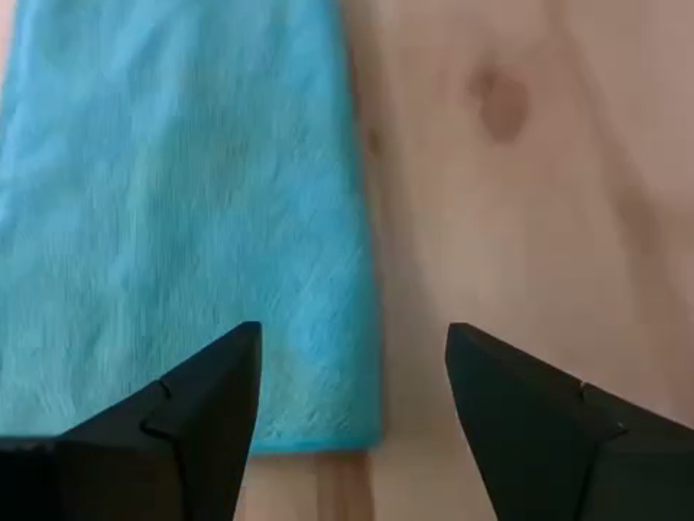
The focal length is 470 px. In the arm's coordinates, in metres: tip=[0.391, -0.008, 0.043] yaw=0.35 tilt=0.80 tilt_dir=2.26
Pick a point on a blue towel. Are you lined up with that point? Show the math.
Blue towel: at (174, 225)
Spot straight below the gripper: (404, 382)
Offset right in the picture ≈ -0.085 m
Offset up in the picture ≈ 0.063 m
Picture right, in the arm's axes = (cos(yaw), sin(yaw)) = (cos(0.35), sin(0.35)) = (0.939, 0.343)
Picture up, in the arm's axes = (-sin(yaw), cos(yaw)) = (-0.343, 0.939)
Move = offset right · picture right + offset up · picture up = -0.085 · (0.939, 0.343) + 0.063 · (-0.343, 0.939) = (-0.101, 0.030) m
New position = tip + move = (0.391, -0.008) + (-0.101, 0.030) = (0.290, 0.022) m
Length of the move = √((-0.101)² + 0.030²) = 0.105 m
Lined up (within 0.02 m)? 0.105 ≥ 0.02, so no
